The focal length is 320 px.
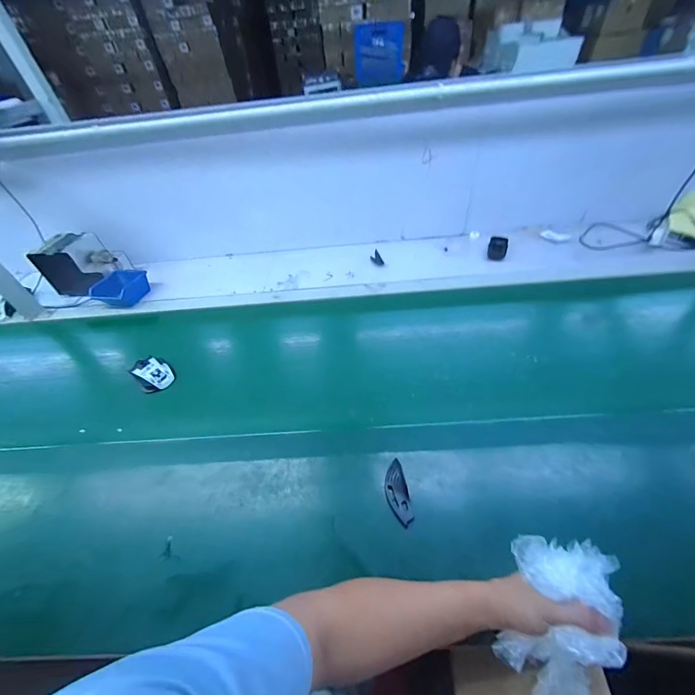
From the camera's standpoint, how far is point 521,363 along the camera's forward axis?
66.5cm

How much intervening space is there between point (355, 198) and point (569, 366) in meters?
0.76

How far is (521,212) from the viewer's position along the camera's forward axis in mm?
1032

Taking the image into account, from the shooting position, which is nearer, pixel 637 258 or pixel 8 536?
pixel 8 536

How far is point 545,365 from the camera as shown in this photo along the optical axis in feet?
2.17

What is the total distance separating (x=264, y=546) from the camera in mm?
489

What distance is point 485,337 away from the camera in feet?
2.34

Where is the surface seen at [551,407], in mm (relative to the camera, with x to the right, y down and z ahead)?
(384, 112, 591)

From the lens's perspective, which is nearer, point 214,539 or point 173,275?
point 214,539

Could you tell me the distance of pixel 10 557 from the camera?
516mm

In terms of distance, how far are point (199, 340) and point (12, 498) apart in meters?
0.69

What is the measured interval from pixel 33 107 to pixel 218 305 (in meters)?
0.87

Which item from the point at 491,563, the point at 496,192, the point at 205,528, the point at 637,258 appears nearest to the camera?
the point at 491,563

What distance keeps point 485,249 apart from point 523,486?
67.2 cm

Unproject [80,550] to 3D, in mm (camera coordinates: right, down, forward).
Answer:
(-425, 323, 515)

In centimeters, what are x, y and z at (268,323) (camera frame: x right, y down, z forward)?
(-30.8, -9.8, 125.1)

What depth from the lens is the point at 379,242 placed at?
1.04m

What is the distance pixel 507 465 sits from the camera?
527 mm

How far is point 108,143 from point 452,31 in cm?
130.4

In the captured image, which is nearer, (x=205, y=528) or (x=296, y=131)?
(x=205, y=528)

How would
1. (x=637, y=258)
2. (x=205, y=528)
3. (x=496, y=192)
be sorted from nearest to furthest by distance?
(x=205, y=528) < (x=637, y=258) < (x=496, y=192)

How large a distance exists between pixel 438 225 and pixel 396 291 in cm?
31.6

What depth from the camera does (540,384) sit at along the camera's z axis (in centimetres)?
63.0
